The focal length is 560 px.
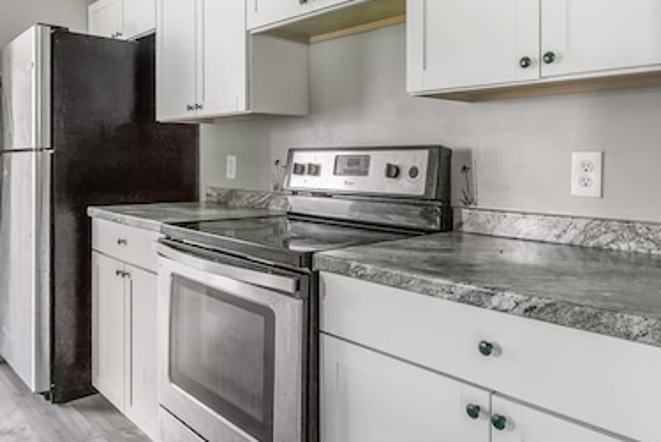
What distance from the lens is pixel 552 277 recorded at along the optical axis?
1.16m

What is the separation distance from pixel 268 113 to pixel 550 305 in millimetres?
1545

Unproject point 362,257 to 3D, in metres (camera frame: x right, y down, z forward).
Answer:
(0.07, 0.08, 1.33)

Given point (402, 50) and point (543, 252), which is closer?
point (543, 252)

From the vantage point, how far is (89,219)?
8.78ft

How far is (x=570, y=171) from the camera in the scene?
160 centimetres

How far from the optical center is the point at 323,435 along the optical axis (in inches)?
56.6

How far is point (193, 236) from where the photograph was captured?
175 cm

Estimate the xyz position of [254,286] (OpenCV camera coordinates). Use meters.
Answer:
(-0.20, 0.17, 1.52)

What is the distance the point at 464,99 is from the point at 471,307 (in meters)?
0.82

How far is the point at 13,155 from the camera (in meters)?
2.81

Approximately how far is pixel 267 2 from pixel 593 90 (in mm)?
1187

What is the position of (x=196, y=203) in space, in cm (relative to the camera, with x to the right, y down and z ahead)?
(-71, -10, 296)

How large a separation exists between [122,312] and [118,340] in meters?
0.13

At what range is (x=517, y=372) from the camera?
1.06m

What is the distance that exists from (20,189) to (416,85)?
7.00ft

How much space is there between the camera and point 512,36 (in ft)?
4.46

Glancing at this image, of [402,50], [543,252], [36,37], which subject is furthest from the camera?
[36,37]

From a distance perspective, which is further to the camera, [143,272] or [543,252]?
[143,272]

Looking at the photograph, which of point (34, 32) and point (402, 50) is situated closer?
point (402, 50)

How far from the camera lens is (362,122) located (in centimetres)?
216

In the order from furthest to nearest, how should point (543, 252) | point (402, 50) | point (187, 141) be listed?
point (187, 141), point (402, 50), point (543, 252)

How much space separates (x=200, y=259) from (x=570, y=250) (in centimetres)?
105
